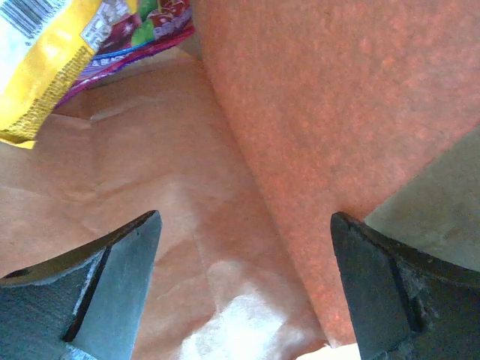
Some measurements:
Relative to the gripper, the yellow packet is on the left.
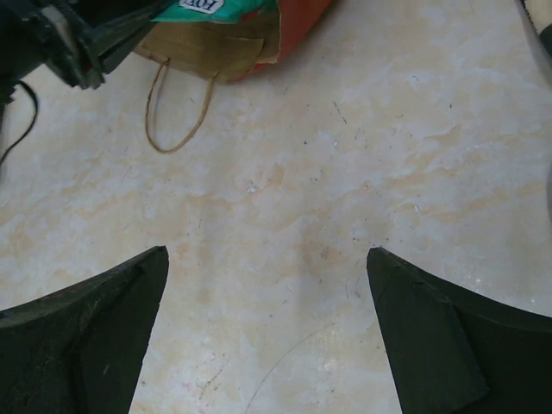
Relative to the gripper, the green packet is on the left.
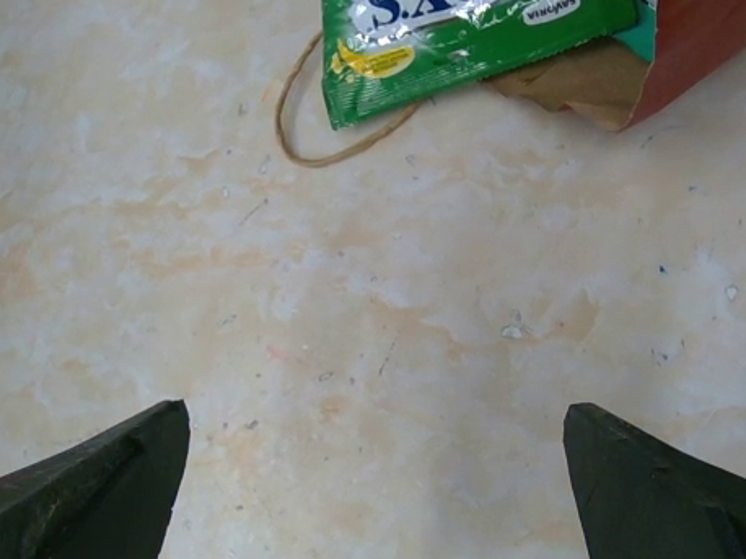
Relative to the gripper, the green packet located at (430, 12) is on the right.
